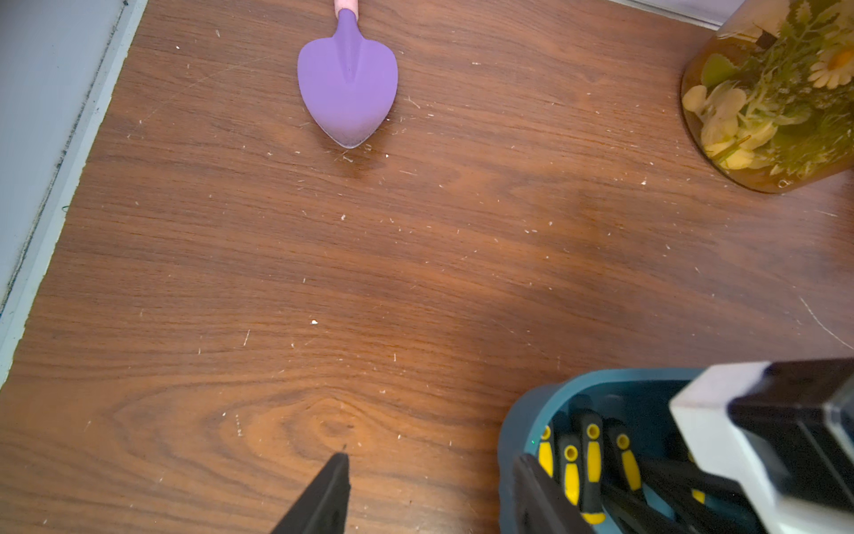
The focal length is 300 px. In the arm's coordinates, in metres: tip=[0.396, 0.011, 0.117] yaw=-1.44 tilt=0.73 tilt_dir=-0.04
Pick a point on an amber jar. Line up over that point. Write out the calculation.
Amber jar: at (766, 80)
Where the gripper would land: (404, 414)
Offset right in the picture: about 0.249 m
Offset up in the picture: about 0.211 m
Picture right, in the arm's axes = (cos(yaw), sin(yaw)) = (cos(-1.44), sin(-1.44)) = (0.130, -0.991)
Picture up, in the arm's axes = (-sin(yaw), cos(yaw)) = (0.991, 0.130)
Move = offset right * picture right + offset up * picture up = 0.249 * (0.130, -0.991) + 0.211 * (0.991, 0.130) = (0.241, -0.219) m
Target = tip + move = (0.396, 0.011) + (0.241, -0.219) = (0.637, -0.208) m
Distance to move = sqrt(0.241^2 + (-0.219)^2) = 0.326 m
Lined up already (within 0.02 m)? 0.326 >= 0.02, so no
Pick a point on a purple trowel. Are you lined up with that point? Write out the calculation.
Purple trowel: at (345, 65)
Where the gripper would land: (404, 414)
Offset right in the picture: about -0.049 m
Offset up in the picture: about 0.233 m
Picture right, in the arm's axes = (cos(yaw), sin(yaw)) = (cos(-1.44), sin(-1.44)) = (0.130, -0.991)
Picture up, in the arm's axes = (-sin(yaw), cos(yaw)) = (0.991, 0.130)
Move = offset right * picture right + offset up * picture up = -0.049 * (0.130, -0.991) + 0.233 * (0.991, 0.130) = (0.225, 0.079) m
Target = tip + move = (0.396, 0.011) + (0.225, 0.079) = (0.621, 0.090) m
Distance to move = sqrt(0.225^2 + 0.079^2) = 0.238 m
Lined up (within 0.02 m)? 0.238 >= 0.02, so no
